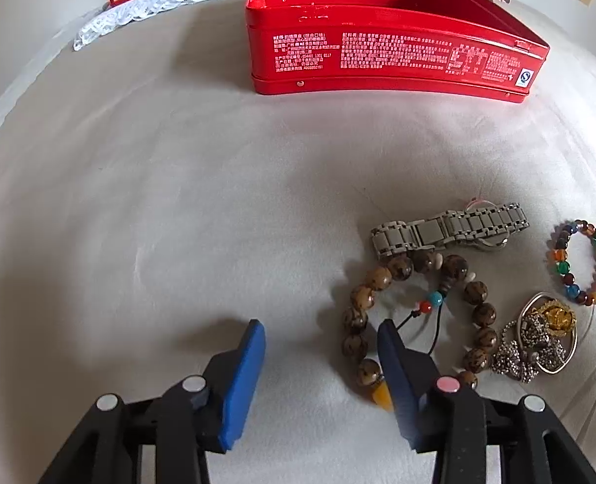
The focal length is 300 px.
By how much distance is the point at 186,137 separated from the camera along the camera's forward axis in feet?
0.60

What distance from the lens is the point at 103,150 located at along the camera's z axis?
0.19 m

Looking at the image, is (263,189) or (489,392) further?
(263,189)

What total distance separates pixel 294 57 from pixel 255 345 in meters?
0.17

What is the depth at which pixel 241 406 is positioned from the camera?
0.08 m

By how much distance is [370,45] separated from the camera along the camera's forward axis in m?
0.17

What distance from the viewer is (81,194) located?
0.17m

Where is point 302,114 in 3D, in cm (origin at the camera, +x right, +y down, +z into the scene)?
(0.2, -8.4, 18.7)

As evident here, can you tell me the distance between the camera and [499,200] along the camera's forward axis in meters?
0.15

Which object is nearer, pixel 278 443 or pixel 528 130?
pixel 278 443

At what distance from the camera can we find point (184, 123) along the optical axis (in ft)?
0.62

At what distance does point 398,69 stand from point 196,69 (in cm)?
16.9

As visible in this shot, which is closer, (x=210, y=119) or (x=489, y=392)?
(x=489, y=392)

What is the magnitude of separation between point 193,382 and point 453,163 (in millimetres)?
177

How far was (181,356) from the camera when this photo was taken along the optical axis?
0.12 metres

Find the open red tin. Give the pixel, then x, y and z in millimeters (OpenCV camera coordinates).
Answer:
(389, 50), at (59, -131, 169)

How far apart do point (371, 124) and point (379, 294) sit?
0.11 m

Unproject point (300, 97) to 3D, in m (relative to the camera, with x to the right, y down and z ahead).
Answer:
(0.000, -0.102, 0.196)
